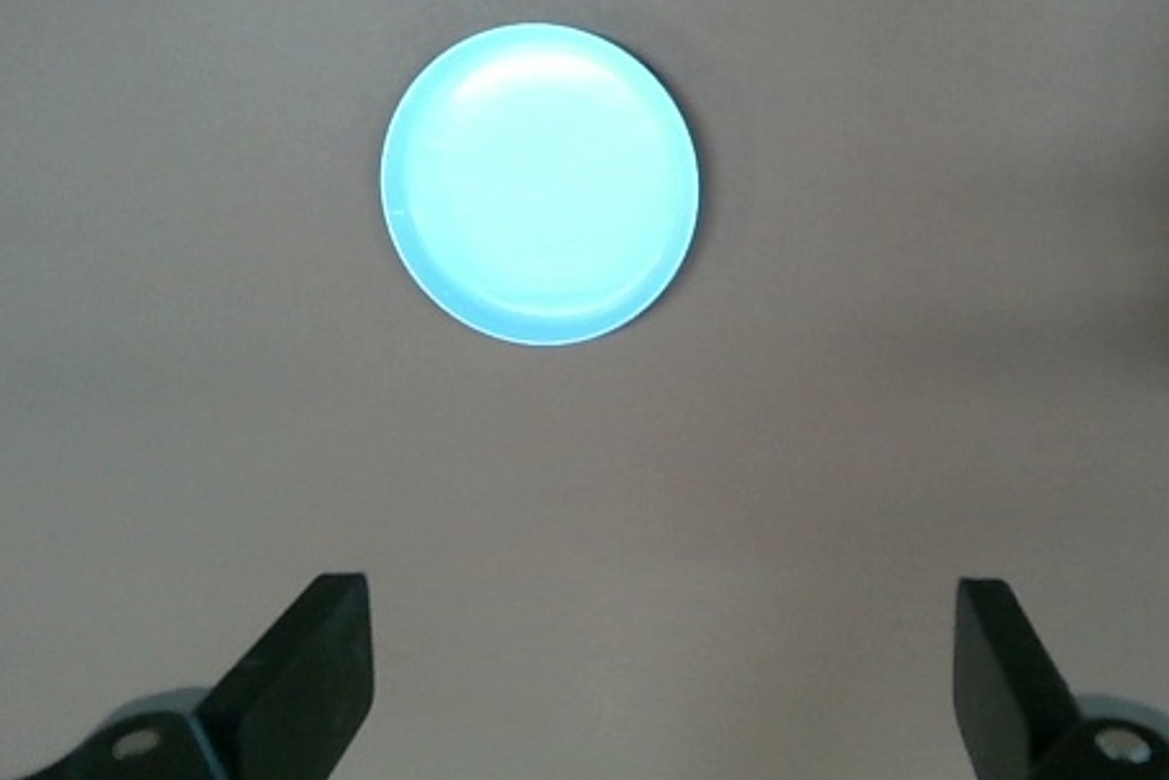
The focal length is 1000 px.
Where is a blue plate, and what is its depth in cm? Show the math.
Position in the image: (538, 159)
Opposite edges: (539, 24), (539, 343)
Span in the image = 343 − 24 = 319 px
Physical span ≈ 18.5 cm
Depth = focal length × physical span / span in the image = 1000 × 18.5 / 319 = 58.0 cm
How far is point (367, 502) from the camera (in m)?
0.63
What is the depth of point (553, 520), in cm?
62.4
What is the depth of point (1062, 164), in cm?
56.4
